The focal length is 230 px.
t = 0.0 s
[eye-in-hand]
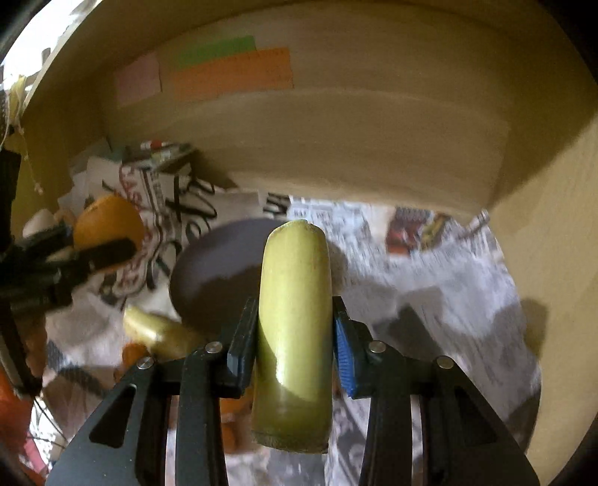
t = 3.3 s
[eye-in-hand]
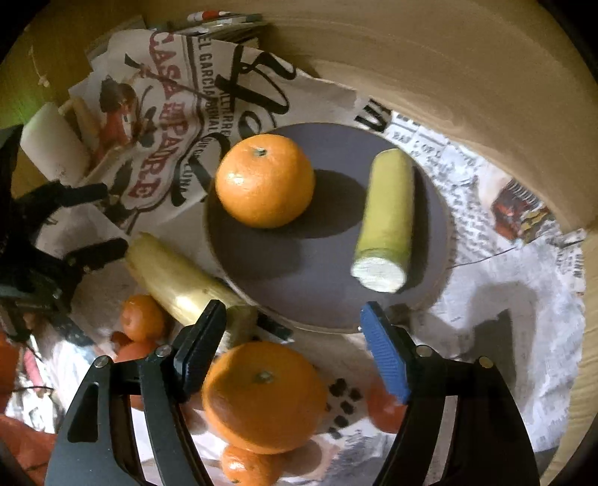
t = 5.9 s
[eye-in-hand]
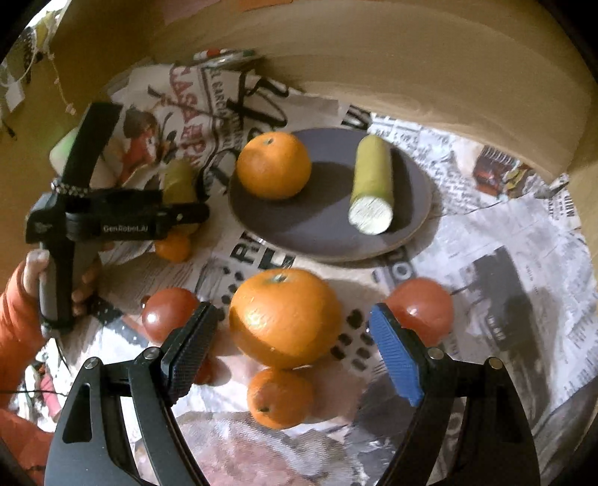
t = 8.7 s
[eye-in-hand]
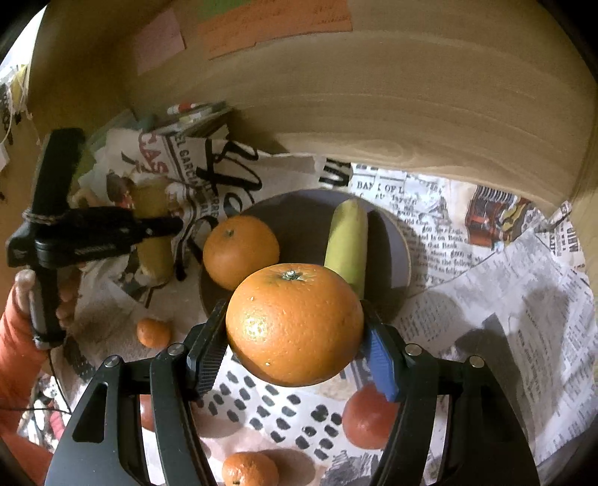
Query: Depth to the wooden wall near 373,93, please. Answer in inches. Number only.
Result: 8.0
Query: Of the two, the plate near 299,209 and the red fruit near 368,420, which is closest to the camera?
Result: red fruit
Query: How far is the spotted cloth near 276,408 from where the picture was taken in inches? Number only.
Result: 5.5
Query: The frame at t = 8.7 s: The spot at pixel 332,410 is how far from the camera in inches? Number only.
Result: 5.2
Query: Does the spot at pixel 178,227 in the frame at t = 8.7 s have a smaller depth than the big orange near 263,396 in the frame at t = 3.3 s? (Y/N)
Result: N
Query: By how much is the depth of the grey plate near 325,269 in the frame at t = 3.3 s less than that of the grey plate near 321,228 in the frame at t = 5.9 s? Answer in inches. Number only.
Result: 1.2
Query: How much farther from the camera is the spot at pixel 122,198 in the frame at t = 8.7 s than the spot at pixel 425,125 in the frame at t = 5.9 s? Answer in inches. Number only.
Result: 2.0
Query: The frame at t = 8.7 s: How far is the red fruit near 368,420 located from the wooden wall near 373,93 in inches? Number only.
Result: 11.4
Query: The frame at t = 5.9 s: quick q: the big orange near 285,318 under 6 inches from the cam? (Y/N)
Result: Y
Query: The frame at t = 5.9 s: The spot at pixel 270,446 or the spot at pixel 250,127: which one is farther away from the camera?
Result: spot at pixel 250,127
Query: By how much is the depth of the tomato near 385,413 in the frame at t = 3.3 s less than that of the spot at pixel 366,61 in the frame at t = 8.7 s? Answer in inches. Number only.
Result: 3.2
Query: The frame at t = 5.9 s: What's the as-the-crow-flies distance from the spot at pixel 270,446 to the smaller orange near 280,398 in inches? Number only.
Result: 1.9
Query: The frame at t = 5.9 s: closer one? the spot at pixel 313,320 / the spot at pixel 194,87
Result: spot at pixel 313,320
